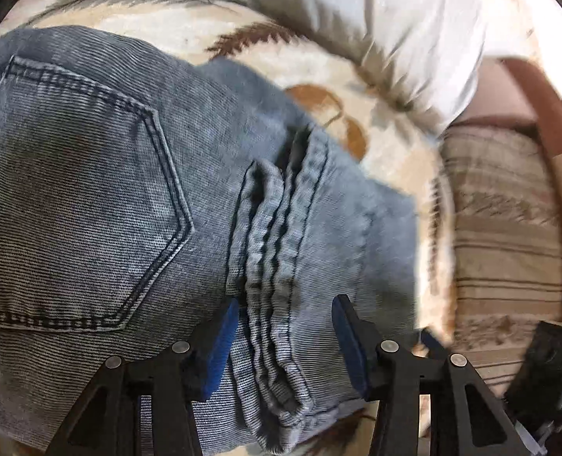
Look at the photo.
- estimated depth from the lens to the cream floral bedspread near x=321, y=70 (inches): 8.8
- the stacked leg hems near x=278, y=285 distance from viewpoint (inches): 5.0
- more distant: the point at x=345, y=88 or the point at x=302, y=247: point at x=345, y=88
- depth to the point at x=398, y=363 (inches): 2.4
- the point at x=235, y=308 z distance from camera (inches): 4.1
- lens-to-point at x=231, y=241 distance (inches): 4.9
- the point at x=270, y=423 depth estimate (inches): 4.2
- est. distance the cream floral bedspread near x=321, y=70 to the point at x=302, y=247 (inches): 8.0
